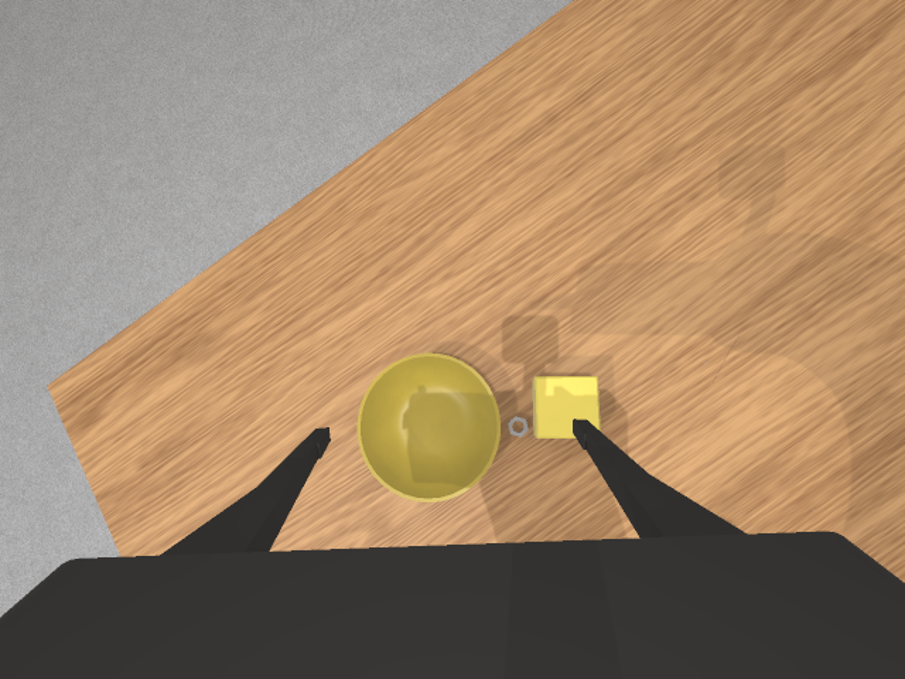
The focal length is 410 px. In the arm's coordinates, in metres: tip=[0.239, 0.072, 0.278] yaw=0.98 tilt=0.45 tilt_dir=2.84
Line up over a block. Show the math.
Block: pixel (563, 405)
Where the gripper would land: (482, 419)
Gap right in the picture: about 0.066 m
Gap up in the picture: about 0.009 m
Picture right, in the arm's axes = (cos(yaw), sin(yaw)) = (cos(0.98), sin(0.98)) = (0.557, 0.830)
Picture up, in the arm's axes = (-sin(yaw), cos(yaw)) = (-0.830, 0.557)
Move = gap right * picture right + gap up * picture up = 0.066 * (0.557, 0.830) + 0.009 * (-0.830, 0.557) = (0.029, 0.060) m
Goal = tip + move = (0.239, 0.072) + (0.029, 0.060) = (0.268, 0.132) m
Distance to move = sqrt(0.029^2 + 0.060^2) = 0.067 m
Lined up before the move (within 0.02 m)? 0.067 >= 0.02, so no
